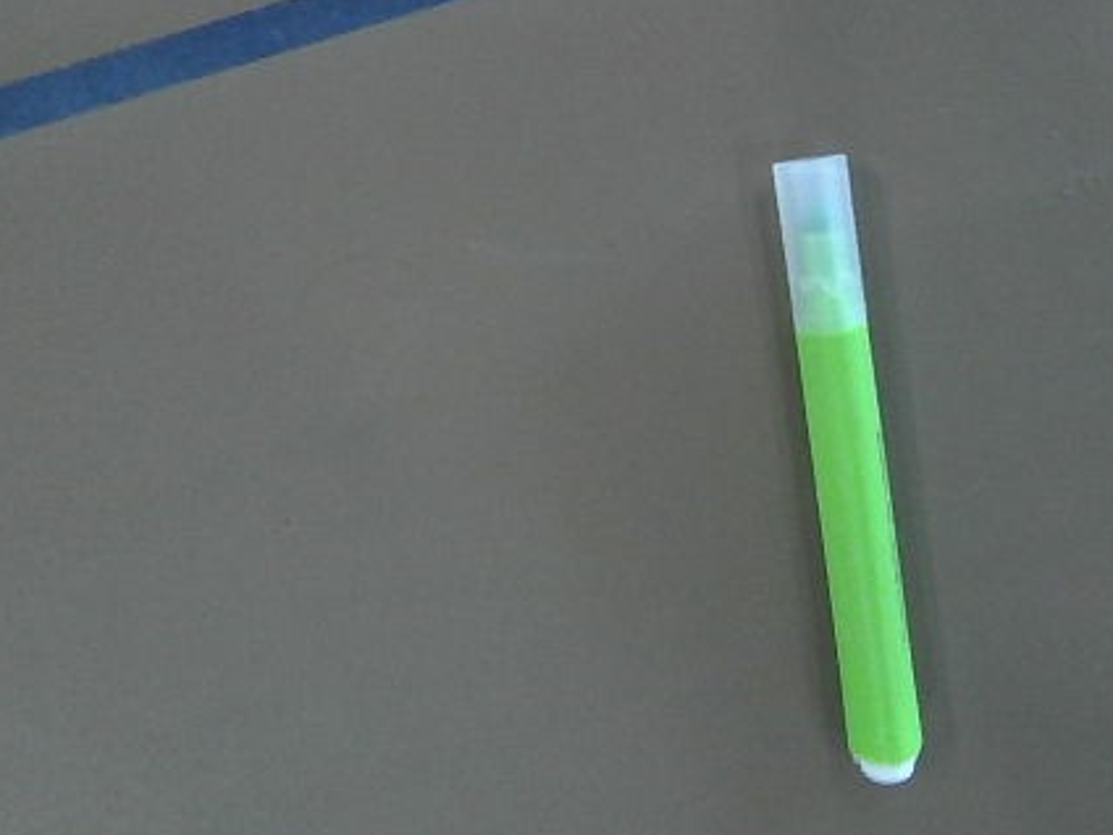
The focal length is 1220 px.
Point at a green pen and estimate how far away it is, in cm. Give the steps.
Position in the image: (817, 206)
Edges: (809, 158), (891, 783)
Size in pixels = sqrt((891 - 809)^2 + (783 - 158)^2) = 630 px
Actual size ≈ 14.1 cm
Distance from the camera = focal length * actual size / size in pixels = 1220 * 14.1 / 630 = 27.3 cm
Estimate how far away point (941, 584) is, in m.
0.276
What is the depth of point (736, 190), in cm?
26.4
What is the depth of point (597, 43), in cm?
25.8
